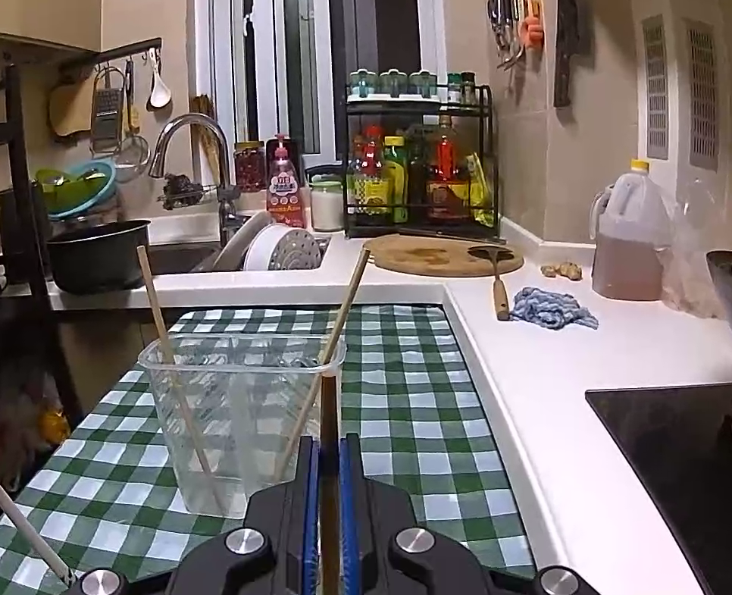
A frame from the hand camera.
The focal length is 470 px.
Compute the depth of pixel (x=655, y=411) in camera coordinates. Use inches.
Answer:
15.7 inches.
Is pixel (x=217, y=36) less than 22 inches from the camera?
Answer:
No.
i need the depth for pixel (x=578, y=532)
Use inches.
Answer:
10.6 inches.
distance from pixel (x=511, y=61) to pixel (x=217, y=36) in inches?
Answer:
36.5 inches.
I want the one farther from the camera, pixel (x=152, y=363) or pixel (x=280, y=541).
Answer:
Pixel (x=152, y=363).
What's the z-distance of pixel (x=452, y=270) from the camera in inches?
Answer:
33.8 inches.
